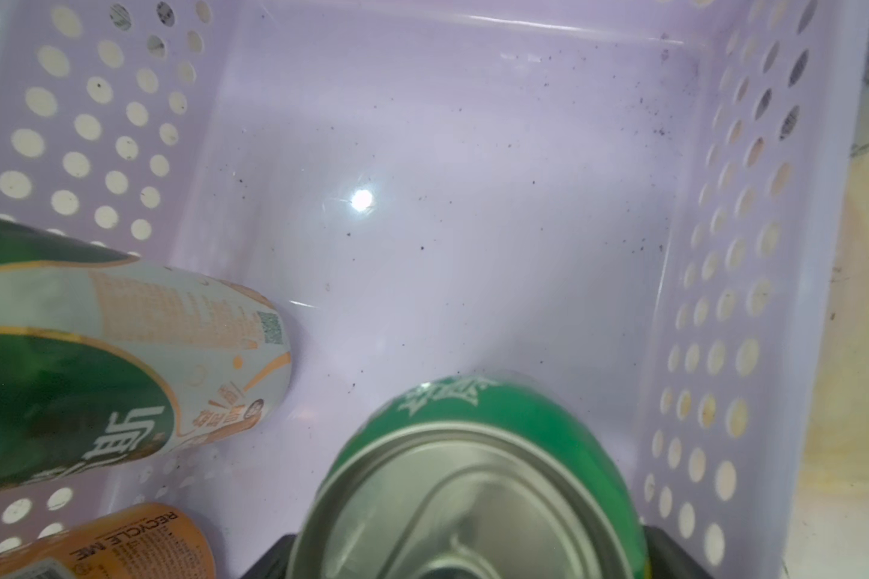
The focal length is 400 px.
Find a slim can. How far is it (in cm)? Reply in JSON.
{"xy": [78, 356], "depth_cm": 9.8}
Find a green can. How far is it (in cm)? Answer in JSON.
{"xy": [470, 564], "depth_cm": 6.3}
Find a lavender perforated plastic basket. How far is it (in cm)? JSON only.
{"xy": [590, 134], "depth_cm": 18.3}
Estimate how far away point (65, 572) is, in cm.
13.3
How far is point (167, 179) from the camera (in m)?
0.195
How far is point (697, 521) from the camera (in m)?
0.109
